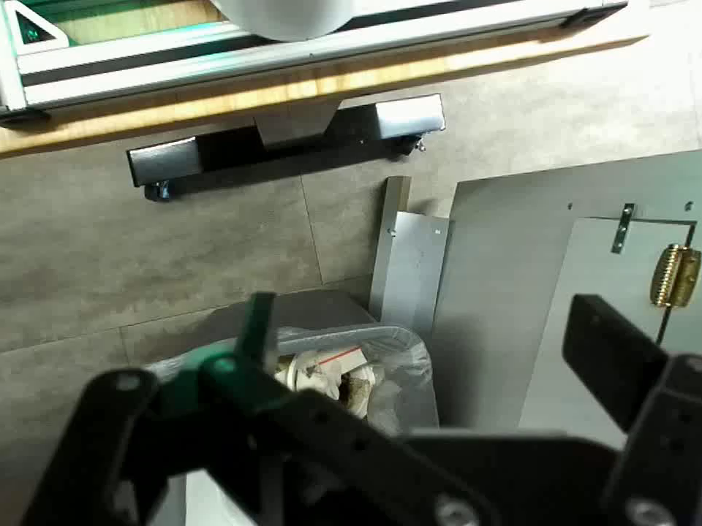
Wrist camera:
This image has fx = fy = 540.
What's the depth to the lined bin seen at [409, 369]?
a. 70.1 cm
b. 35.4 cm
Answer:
a.
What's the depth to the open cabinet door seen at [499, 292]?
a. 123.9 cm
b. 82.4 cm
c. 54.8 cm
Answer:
b.
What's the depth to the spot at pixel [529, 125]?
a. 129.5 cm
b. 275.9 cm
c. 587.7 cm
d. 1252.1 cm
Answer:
a.
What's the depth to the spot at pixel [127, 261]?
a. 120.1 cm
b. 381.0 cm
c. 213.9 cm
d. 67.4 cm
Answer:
a.
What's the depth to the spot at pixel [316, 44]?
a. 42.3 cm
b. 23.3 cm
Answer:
a.
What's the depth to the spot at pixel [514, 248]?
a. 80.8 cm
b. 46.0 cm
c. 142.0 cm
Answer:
a.
